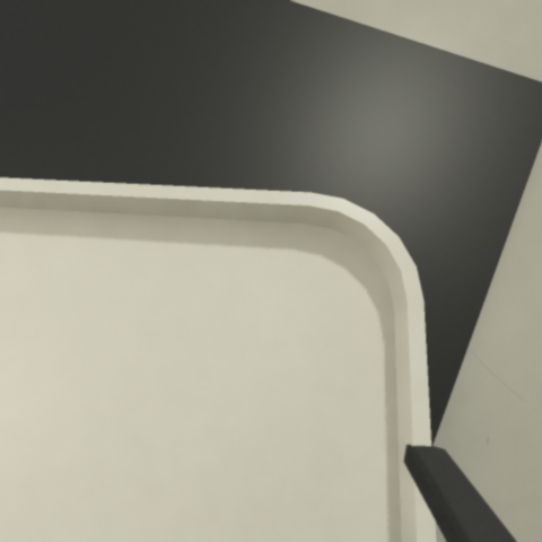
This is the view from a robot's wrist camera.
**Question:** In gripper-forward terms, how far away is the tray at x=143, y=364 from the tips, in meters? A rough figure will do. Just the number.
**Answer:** 0.09

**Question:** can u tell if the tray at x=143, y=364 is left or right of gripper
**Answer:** left

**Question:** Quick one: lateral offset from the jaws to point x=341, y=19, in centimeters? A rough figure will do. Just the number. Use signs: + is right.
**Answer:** +8

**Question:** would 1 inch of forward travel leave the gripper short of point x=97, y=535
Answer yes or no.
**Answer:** Yes.

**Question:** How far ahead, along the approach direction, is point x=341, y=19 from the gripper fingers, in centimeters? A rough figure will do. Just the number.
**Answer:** 20

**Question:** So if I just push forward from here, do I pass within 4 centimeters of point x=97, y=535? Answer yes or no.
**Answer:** No.

